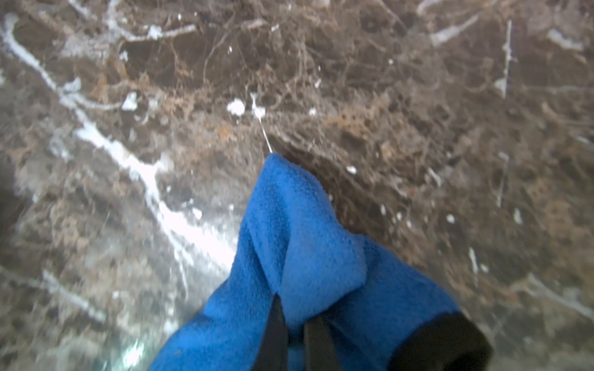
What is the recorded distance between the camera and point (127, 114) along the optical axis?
0.119m

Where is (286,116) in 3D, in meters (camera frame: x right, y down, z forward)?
(-0.005, -0.033, 0.110)

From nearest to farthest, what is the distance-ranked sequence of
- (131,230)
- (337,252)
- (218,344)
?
(337,252) < (218,344) < (131,230)

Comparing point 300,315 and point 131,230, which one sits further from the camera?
point 131,230

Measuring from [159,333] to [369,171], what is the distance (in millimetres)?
140

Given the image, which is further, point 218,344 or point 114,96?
point 114,96

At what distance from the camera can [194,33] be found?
0.116m

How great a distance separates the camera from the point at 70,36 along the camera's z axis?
124mm

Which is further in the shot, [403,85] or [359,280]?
[403,85]

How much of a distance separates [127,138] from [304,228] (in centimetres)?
11.6

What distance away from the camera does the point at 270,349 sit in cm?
6.2

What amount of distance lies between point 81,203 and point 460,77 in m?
0.215

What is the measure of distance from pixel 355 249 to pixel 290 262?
0.023 metres

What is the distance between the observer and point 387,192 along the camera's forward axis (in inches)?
4.07

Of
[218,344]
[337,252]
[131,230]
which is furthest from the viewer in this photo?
[131,230]

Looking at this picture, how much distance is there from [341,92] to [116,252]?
0.149m

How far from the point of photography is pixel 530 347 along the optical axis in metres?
0.095

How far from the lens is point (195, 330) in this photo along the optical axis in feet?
0.324

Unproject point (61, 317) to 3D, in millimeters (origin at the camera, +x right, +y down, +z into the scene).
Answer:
(-137, 73, 121)

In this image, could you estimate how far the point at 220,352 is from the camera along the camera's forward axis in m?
0.091

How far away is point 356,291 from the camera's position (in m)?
0.077

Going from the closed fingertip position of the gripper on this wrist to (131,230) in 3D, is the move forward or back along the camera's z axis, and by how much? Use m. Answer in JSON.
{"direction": "forward", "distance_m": 0.022}

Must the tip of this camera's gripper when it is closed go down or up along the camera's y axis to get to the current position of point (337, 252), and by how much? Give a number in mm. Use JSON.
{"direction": "up", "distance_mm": 29}

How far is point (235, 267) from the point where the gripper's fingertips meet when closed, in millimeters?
32

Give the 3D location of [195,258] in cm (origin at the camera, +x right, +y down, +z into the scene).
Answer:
(-5.5, 3.8, 11.3)

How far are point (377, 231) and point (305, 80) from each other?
8.1 centimetres

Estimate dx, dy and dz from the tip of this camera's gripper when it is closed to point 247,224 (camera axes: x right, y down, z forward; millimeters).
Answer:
(-24, -33, 3)
